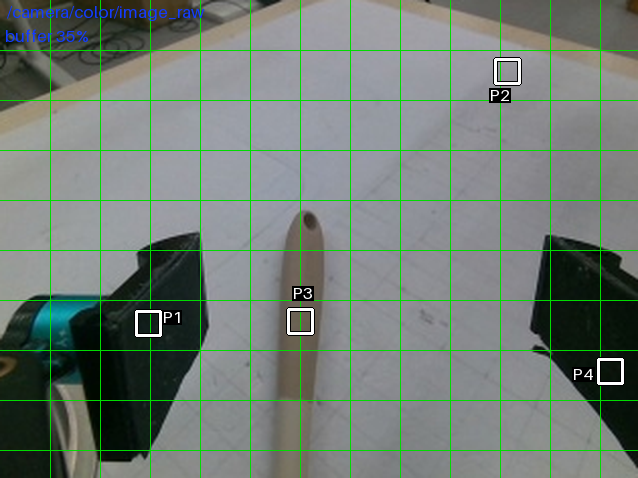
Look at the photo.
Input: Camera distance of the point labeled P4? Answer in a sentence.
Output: The distance from the camera to the point labeled P4 comes out to 0.074 m.
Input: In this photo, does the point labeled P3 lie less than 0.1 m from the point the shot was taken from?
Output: No.
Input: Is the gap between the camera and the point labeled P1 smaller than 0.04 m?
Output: No.
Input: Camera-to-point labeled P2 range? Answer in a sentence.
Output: Seen from the camera, the point labeled P2 lies at a depth of 0.434 m.
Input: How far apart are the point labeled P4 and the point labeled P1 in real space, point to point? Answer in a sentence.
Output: The point labeled P4 and the point labeled P1 sit about 0.078 m from each other.
